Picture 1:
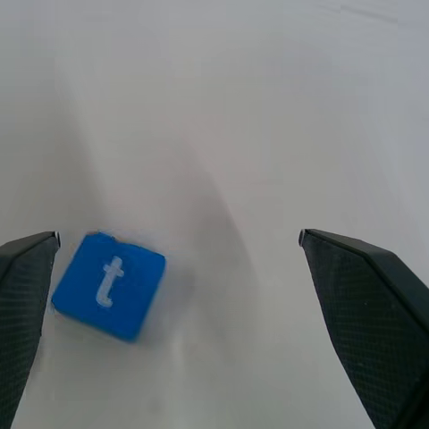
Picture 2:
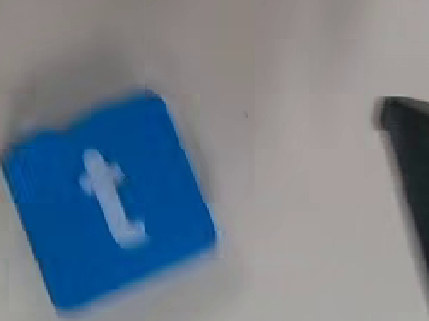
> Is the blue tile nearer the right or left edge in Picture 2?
left
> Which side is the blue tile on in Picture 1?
left
